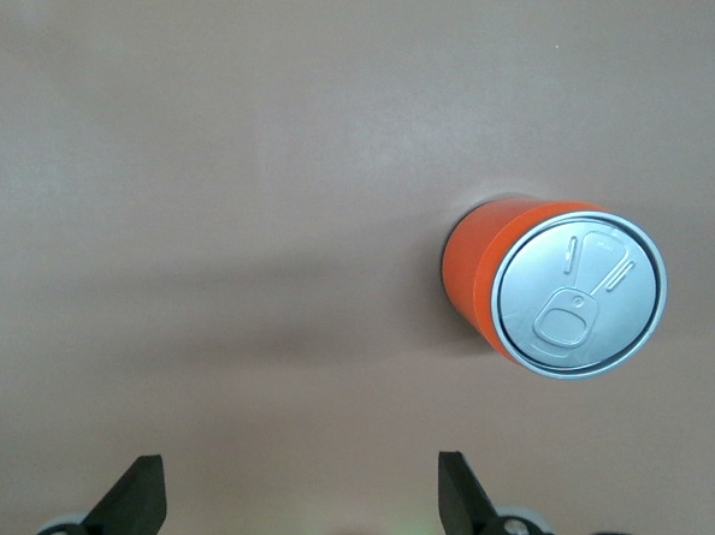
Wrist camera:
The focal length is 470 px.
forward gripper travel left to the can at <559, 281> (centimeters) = 28.2
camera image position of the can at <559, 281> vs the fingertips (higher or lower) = higher
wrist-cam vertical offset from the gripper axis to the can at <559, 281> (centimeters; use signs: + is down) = -3.5
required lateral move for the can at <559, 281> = right
